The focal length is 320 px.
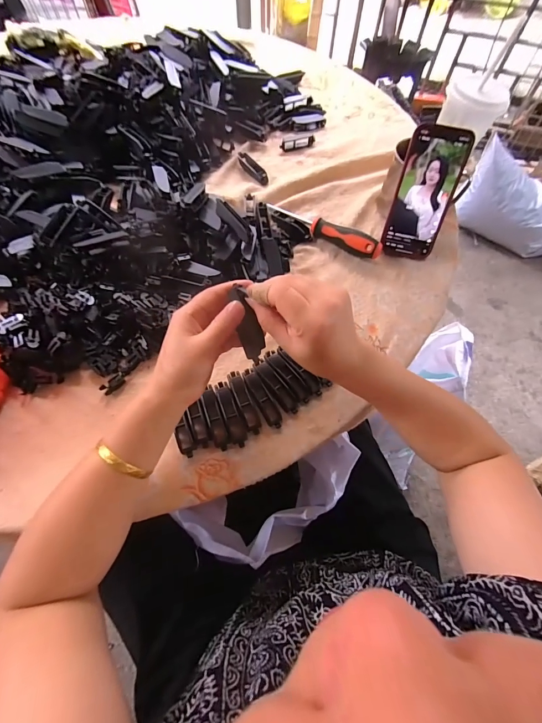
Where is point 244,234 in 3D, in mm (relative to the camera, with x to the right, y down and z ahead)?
(-35, -168, 419)

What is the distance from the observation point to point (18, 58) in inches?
24.47

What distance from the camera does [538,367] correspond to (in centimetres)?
115.3

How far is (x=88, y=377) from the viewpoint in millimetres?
379

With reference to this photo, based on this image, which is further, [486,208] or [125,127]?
[486,208]

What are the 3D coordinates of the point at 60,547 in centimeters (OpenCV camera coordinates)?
(-16.7, 14.7, 25.4)

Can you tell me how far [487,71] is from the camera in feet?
4.57

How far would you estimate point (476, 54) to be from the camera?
4.612ft

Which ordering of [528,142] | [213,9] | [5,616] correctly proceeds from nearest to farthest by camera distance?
[5,616]
[528,142]
[213,9]

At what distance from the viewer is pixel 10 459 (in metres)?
0.34

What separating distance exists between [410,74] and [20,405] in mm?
1900

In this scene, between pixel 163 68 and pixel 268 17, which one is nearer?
pixel 163 68

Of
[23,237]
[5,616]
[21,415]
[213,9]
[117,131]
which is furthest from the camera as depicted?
[213,9]

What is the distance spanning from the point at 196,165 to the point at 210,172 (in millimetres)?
24

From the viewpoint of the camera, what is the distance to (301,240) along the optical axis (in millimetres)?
478

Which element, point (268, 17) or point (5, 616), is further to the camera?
point (268, 17)

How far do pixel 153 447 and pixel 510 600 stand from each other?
0.29 metres

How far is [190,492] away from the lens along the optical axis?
32.9cm

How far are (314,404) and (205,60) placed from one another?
63.7 cm

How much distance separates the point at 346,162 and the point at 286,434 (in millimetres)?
479

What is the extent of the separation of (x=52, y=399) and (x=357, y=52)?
6.572 ft

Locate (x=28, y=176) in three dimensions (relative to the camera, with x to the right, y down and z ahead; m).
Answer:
(-0.348, -0.265, 0.460)

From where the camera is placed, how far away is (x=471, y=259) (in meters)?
1.26
